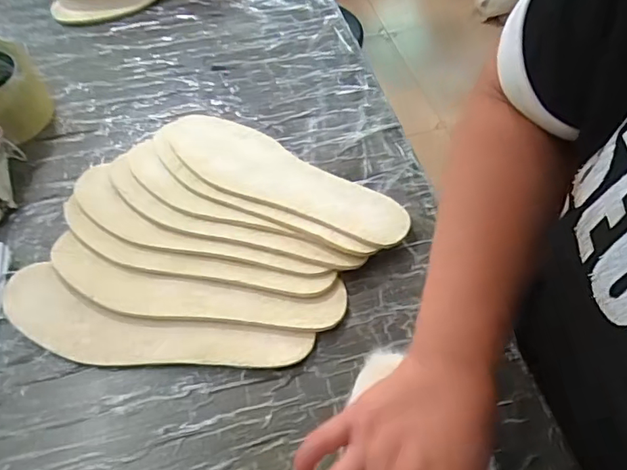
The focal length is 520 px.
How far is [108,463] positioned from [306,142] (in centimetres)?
35.8

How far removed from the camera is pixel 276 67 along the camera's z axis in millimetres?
629

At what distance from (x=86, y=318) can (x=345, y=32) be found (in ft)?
1.561

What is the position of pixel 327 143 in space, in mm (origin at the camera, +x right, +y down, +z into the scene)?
(16, -99, 564)

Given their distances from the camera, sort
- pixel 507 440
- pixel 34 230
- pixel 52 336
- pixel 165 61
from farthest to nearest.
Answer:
pixel 165 61 → pixel 34 230 → pixel 52 336 → pixel 507 440

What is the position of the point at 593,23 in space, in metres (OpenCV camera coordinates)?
(0.138, -0.104, 0.257)

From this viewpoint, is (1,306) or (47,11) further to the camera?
(47,11)

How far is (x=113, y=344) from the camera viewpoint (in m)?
0.435

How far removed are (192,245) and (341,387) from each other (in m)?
0.183

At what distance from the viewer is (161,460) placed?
39.6 cm

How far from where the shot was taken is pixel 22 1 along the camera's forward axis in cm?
68.6

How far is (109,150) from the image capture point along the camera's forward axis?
56.3cm

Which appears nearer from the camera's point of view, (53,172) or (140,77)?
(53,172)

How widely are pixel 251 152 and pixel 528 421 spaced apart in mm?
354

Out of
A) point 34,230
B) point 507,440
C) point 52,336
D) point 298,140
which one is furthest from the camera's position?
point 298,140

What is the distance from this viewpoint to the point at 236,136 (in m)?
0.559

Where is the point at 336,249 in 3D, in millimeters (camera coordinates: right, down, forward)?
(21, 13, 466)

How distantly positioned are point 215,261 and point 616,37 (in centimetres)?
34.1

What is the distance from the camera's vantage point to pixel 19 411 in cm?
41.5

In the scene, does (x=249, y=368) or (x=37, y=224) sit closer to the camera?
(x=249, y=368)

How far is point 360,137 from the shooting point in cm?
57.0

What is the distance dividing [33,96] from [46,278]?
21.4 centimetres

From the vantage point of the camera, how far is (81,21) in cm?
65.9
